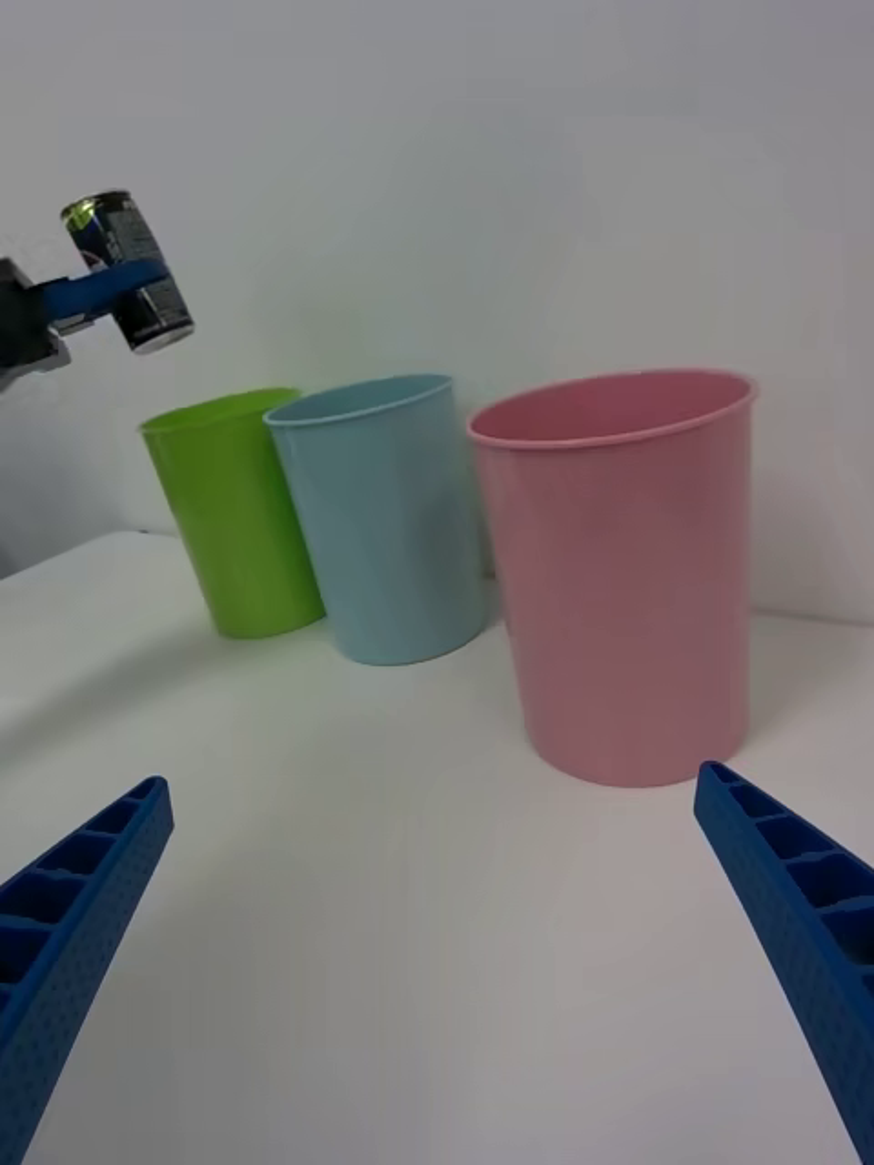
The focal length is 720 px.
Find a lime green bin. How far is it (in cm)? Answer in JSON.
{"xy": [226, 486], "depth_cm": 62.7}
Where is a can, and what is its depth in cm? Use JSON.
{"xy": [108, 228], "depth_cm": 44.1}
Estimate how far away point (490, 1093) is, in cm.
30.0
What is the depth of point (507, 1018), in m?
0.326
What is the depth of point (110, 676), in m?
0.702
